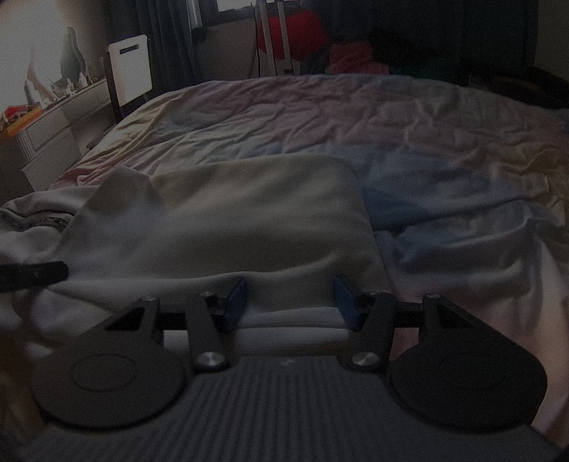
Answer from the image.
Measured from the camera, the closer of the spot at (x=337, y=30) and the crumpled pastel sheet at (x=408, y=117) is the crumpled pastel sheet at (x=408, y=117).
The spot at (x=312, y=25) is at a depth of 40.5 inches.
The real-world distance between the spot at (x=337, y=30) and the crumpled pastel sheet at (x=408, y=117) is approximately 48.1 inches.
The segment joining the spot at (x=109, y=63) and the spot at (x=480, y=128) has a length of 58.5 inches.
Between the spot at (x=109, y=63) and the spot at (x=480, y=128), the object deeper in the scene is the spot at (x=109, y=63).
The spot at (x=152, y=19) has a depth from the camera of 49.3 inches.
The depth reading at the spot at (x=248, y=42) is 57.1 inches.
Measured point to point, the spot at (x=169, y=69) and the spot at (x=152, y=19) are 17.4 inches apart.
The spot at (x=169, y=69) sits 59.1 inches from the camera.
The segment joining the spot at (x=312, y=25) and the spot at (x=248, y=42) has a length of 24.5 inches.
